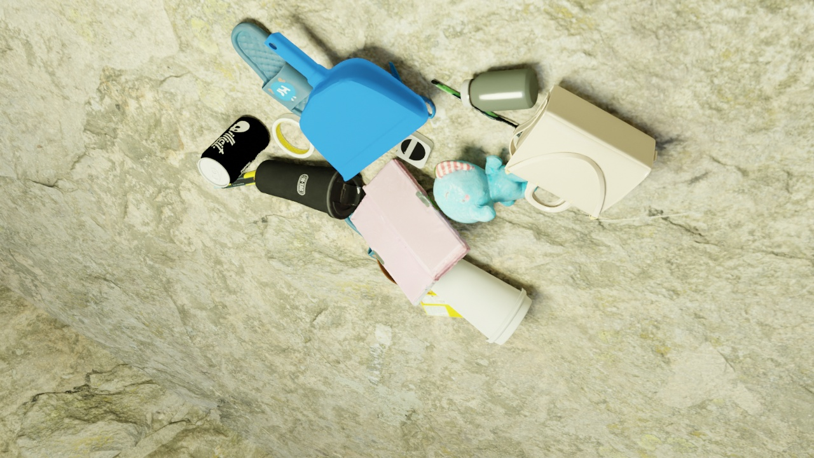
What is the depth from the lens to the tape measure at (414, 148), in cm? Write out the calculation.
Edge pixels: (396, 145), (426, 162)
Physical size across the line of sight ≈ 6.2 cm
Apparent size = √((426 - 396)² + (162 - 145)²) = 34 px
Focal length ≈ 580 px
Distance = focal length × physical size / apparent size = 580 × 6.2 / 34 = 105.8 cm
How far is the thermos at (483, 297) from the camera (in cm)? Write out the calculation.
Edge pixels: (436, 282), (520, 324)
Physical size across the line of sight ≈ 19.4 cm
Apparent size = √((520 - 436)² + (324 - 282)²) = 94 px
Distance = focal length × physical size / apparent size = 580 × 19.4 / 94 = 119.7 cm
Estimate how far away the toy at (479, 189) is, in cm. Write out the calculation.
Edge pixels: (432, 188), (526, 188)
Physical size across the line of sight ≈ 16.2 cm
Apparent size = 526 - 432 = 94 px
Distance = focal length × physical size / apparent size = 580 × 16.2 / 94 = 100.0 cm
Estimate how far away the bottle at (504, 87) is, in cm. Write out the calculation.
Edge pixels: (460, 93), (539, 88)
Physical size across the line of sight ≈ 11.9 cm
Apparent size = √((539 - 460)² + (93 - 88)²) = 79 px
Distance = focal length × physical size / apparent size = 580 × 11.9 / 79 = 87.4 cm
